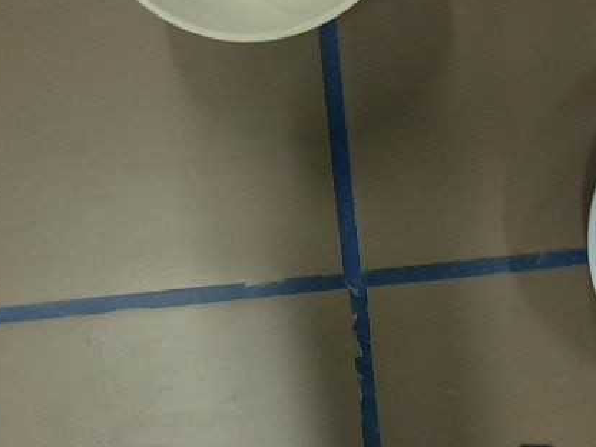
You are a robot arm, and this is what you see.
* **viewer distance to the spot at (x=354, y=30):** 36 cm
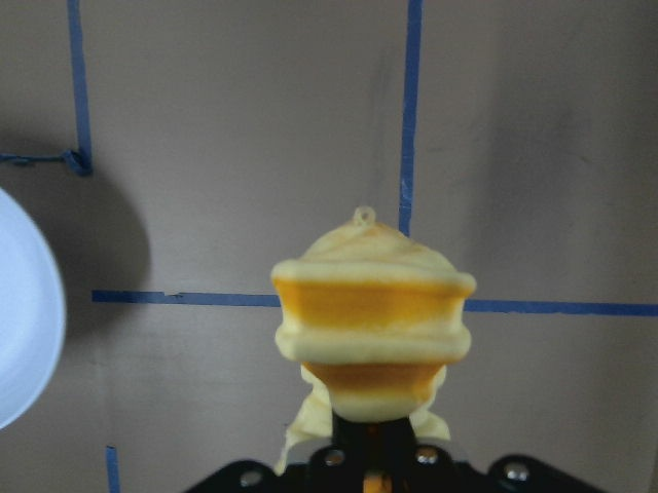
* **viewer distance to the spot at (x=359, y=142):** 35 cm
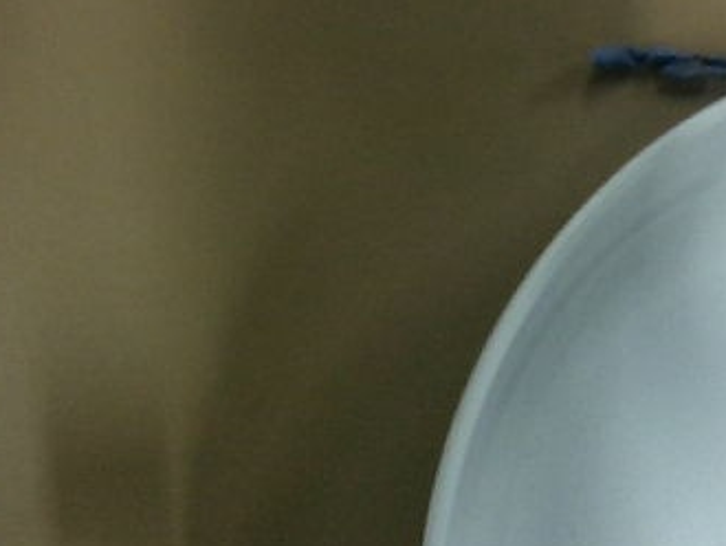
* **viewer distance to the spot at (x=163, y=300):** 18 cm
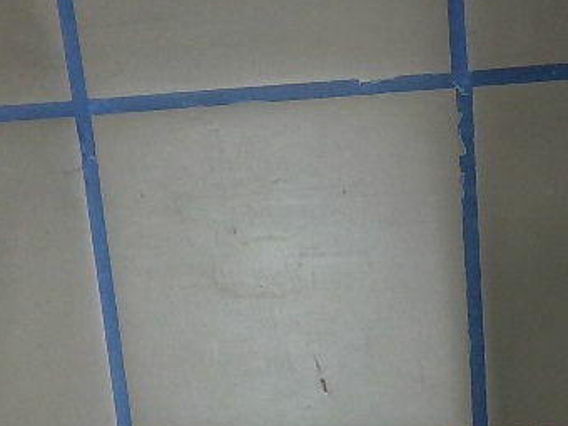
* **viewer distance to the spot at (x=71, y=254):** 53 cm
